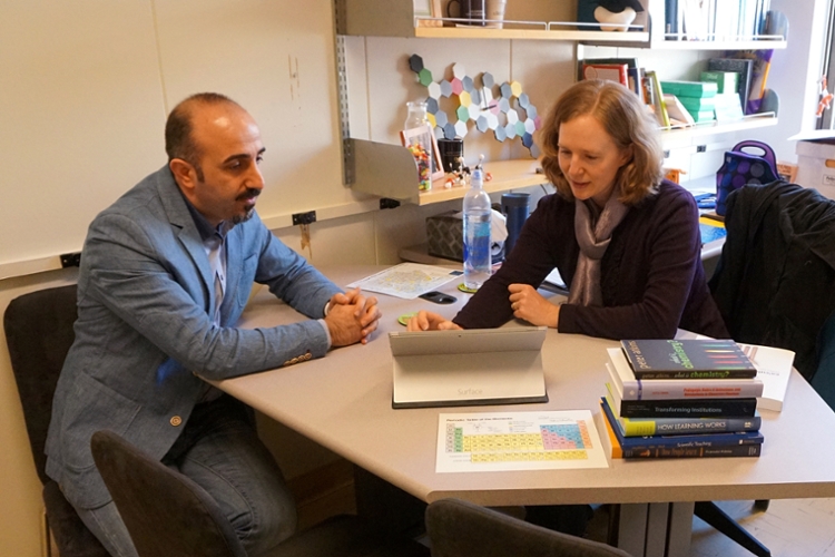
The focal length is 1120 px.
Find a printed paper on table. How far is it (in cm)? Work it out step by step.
Position in the image: (518, 441)
Endpoints: (438, 443), (598, 439)
Size in pixels = √((598 − 438)² + (443 − 439)²) = 160 px
True size ≈ 27.3 cm
Depth = focal length × true size / size in pixels = 1120 × 27.3 / 160 = 191.1 cm
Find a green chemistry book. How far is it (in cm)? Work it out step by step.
Position in the image: (687, 359)
Endpoints: (626, 355), (753, 364)
Size in pixels = √((753 − 626)² + (364 − 355)²) = 127 px
True size ≈ 21.3 cm
Depth = focal length × true size / size in pixels = 1120 × 21.3 / 127 = 187.8 cm
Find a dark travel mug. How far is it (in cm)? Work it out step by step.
Position in the image: (514, 216)
Endpoints: (506, 257), (518, 193)
Size in pixels = √((518 − 506)² + (257 − 193)²) = 65 px
True size ≈ 17.3 cm
Depth = focal length × true size / size in pixels = 1120 × 17.3 / 65 = 298.1 cm
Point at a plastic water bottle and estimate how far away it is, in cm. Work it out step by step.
Position in the image: (477, 233)
Endpoints: (475, 289), (477, 168)
Size in pixels = √((477 − 475)² + (289 − 168)²) = 121 px
True size ≈ 29.9 cm
Depth = focal length × true size / size in pixels = 1120 × 29.9 / 121 = 276.8 cm
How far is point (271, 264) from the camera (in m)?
2.574
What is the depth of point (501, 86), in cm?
325.7
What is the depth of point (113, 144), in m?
2.494
